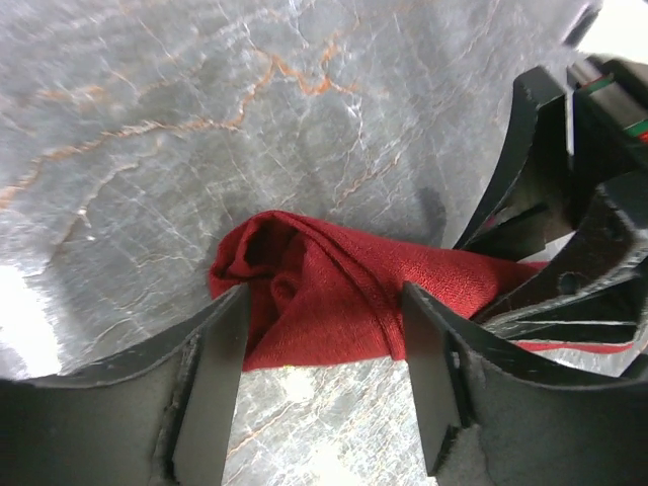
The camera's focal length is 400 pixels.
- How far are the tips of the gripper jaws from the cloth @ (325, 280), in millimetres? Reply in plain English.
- The cloth @ (325, 280) lies roughly 6 millimetres from the fingertips.
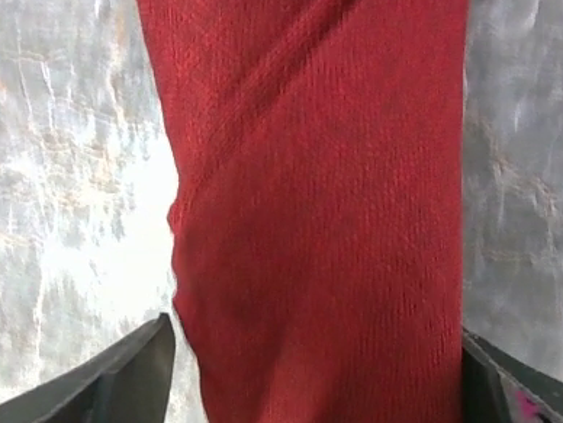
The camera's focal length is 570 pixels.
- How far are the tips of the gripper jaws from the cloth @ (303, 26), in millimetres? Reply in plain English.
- The cloth @ (303, 26) lies roughly 76 millimetres from the fingertips.
